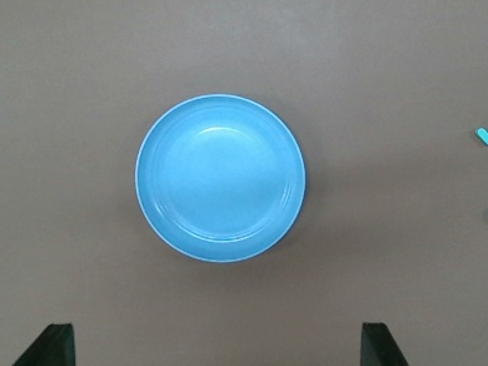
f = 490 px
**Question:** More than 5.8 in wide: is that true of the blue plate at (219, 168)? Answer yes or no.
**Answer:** yes

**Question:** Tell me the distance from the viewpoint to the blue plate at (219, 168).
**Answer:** 57.9 cm

